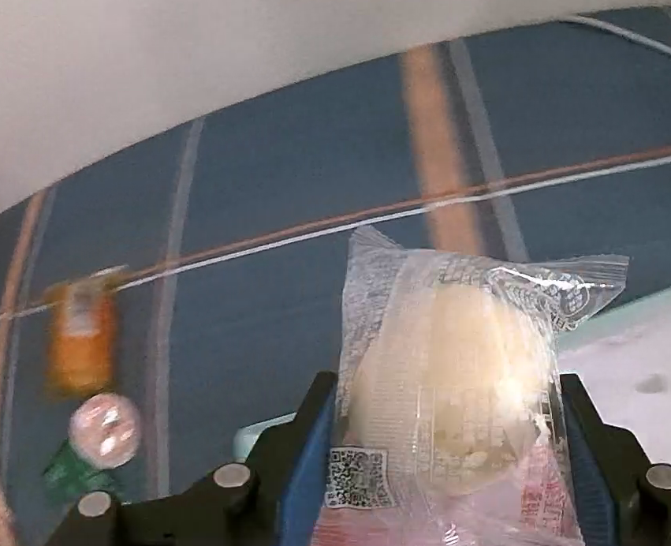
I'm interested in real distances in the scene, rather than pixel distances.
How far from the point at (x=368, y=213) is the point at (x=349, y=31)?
17.2 centimeters
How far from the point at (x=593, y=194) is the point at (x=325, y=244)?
17.9 centimeters
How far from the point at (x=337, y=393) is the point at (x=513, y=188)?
23.2 centimeters
